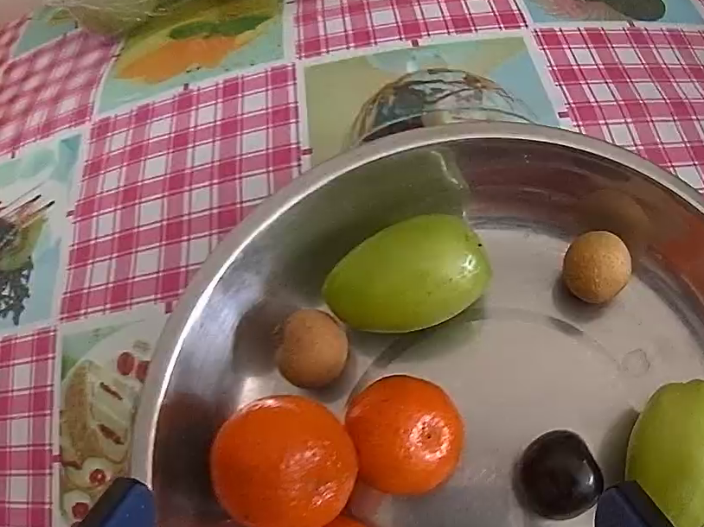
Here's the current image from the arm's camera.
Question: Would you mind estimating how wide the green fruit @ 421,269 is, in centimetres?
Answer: 3.5 cm

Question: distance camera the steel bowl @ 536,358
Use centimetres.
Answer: 18.4 cm

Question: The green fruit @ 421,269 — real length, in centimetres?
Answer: 5.3 cm

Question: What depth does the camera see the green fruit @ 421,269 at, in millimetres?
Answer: 167 mm

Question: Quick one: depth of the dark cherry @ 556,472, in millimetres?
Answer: 149 mm

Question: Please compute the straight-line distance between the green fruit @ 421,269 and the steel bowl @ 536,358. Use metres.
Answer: 0.055 m

